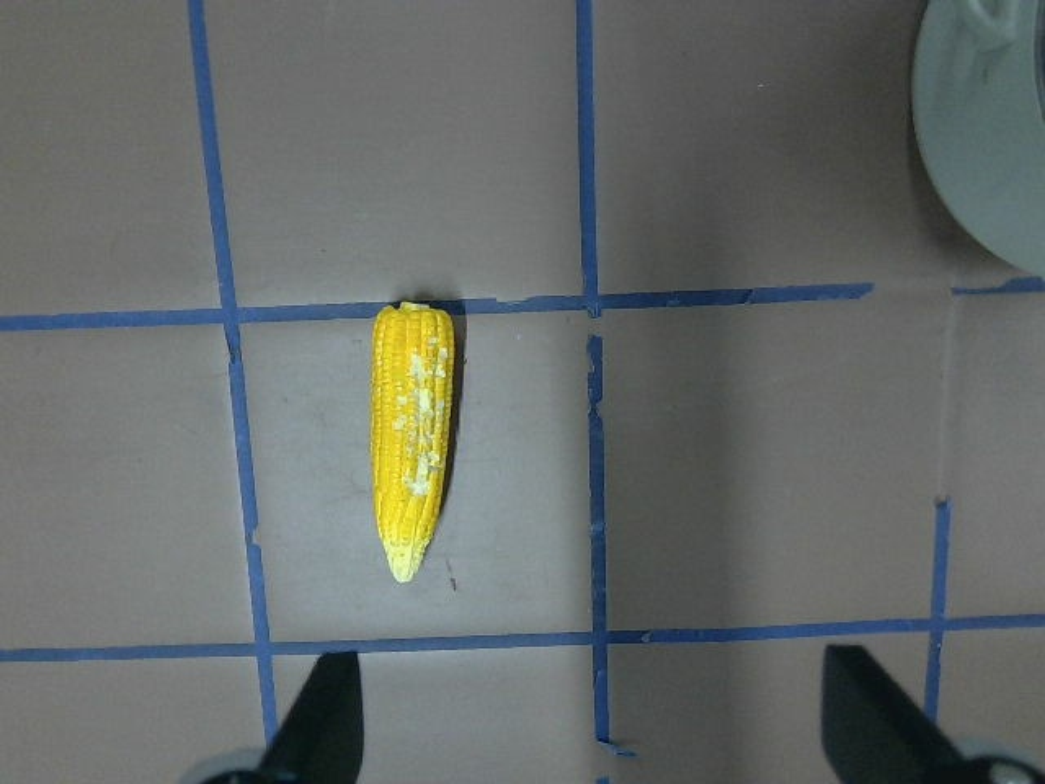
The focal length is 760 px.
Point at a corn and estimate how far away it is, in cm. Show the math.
Pixel: (412, 371)
Edge pixels: (407, 580), (414, 304)
Span in pixels = sqrt((414 - 407)^2 + (580 - 304)^2) = 276 px
True span: about 17.8 cm
Depth = focal length * true span / span in pixels = 760 * 17.8 / 276 = 49.0 cm
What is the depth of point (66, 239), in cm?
48.4
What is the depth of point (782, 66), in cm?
46.4
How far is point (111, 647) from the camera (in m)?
0.541
